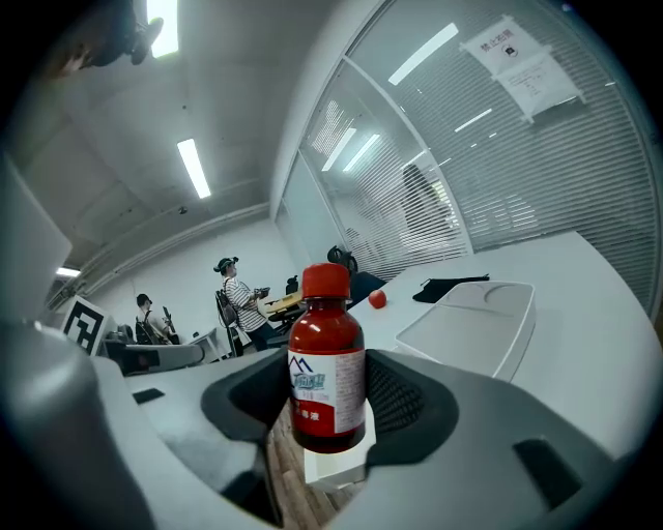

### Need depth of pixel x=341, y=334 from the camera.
91 mm

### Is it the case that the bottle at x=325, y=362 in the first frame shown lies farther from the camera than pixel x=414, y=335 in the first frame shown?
no

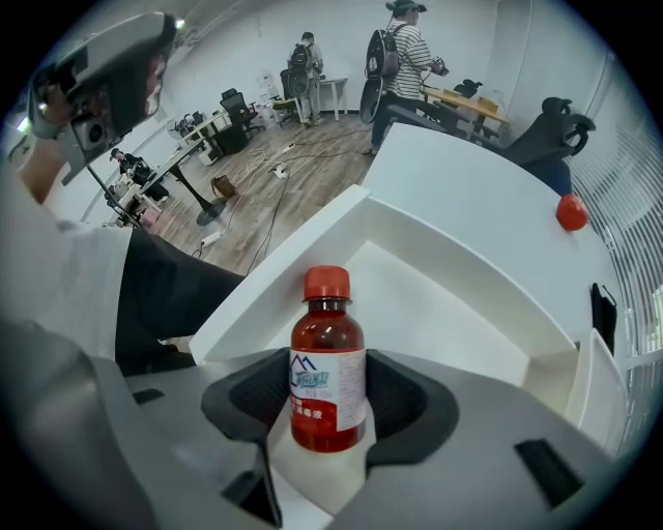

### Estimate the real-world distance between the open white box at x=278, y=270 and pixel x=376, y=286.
81 mm

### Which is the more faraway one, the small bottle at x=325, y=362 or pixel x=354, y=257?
pixel x=354, y=257

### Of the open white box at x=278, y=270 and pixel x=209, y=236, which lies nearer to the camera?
the open white box at x=278, y=270

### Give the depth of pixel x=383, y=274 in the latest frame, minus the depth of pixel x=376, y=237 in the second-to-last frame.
-1083 mm

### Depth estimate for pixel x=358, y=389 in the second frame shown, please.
86 mm

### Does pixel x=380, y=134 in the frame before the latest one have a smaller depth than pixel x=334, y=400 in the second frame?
no

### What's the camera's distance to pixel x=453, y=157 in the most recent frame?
221 mm

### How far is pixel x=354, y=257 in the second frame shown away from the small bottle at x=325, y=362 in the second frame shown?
93 mm

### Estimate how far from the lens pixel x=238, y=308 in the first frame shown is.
1535 mm

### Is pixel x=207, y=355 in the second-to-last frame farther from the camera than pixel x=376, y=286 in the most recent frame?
yes

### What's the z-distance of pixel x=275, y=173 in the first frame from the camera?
2196 mm

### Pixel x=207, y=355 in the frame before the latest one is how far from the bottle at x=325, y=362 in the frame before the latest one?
3607 mm

